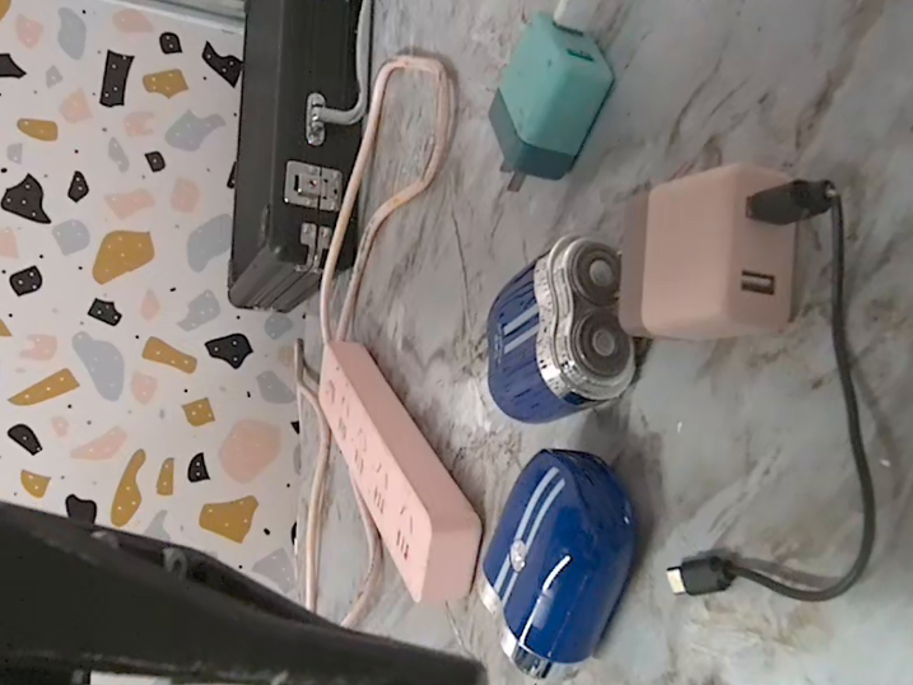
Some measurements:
- Estimate the teal adapter at (x=554, y=85)'s real width, not how big it looks in the image.
Options: 3 centimeters | 4 centimeters
- 4 centimeters
